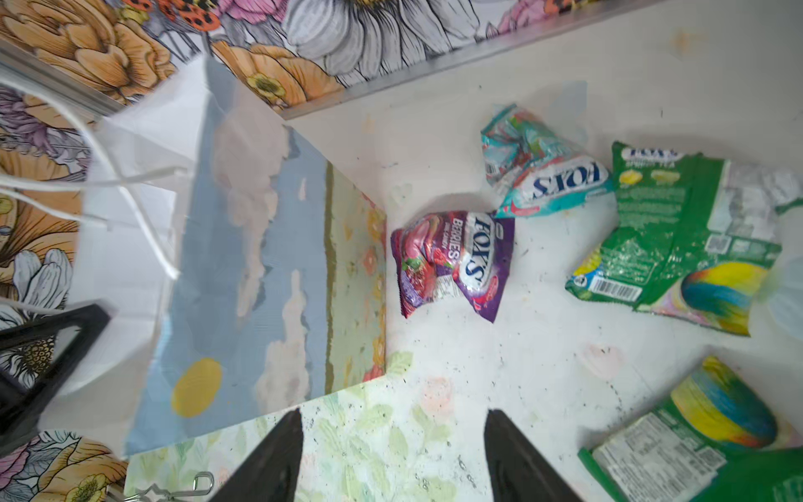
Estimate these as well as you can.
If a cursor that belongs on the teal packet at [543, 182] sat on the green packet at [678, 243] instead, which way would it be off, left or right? Right.
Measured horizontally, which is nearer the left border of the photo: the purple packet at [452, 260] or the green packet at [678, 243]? The purple packet.
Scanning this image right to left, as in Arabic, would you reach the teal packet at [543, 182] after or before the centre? Before.
